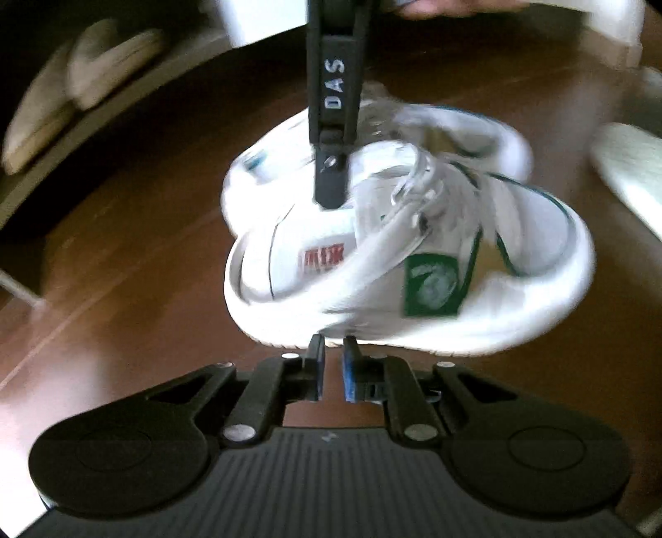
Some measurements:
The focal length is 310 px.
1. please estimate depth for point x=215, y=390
Around 7.9 cm.
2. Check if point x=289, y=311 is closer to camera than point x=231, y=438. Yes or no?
No.
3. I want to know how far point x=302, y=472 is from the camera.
Around 5.1 cm.
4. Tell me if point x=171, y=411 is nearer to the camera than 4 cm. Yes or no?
No.
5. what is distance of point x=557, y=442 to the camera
Around 4.7 cm.
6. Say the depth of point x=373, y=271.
Around 13.1 cm.
